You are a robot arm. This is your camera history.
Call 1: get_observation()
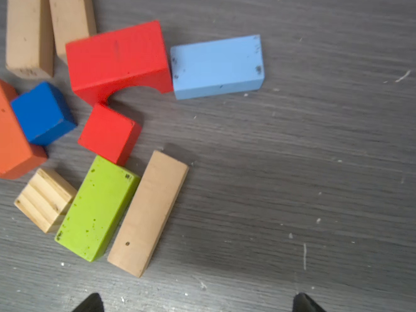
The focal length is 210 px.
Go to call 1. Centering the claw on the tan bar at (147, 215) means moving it 3.3 centimetres to the left and 0.9 centimetres up.
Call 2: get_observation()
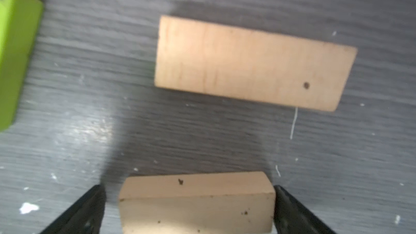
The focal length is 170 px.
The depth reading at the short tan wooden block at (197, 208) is 8.0 centimetres.
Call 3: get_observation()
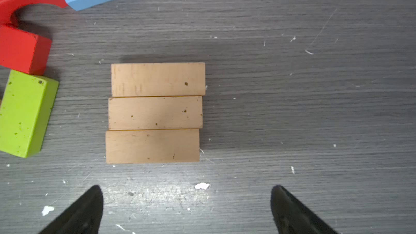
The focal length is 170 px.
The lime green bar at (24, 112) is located 14.4 centimetres from the end effector's fingertips.
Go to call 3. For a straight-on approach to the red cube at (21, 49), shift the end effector 13.2 centimetres to the left and 5.5 centimetres up.
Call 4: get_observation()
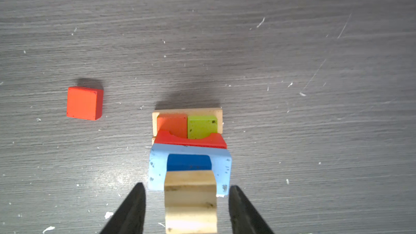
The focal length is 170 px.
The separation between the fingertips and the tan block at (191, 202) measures 1.1 centimetres.
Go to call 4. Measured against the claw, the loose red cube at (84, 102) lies left.
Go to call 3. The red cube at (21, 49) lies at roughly 13.8 centimetres from the camera.
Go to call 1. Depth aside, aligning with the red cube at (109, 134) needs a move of 5.8 centimetres to the left and 5.1 centimetres up.
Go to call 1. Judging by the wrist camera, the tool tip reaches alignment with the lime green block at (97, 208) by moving up.
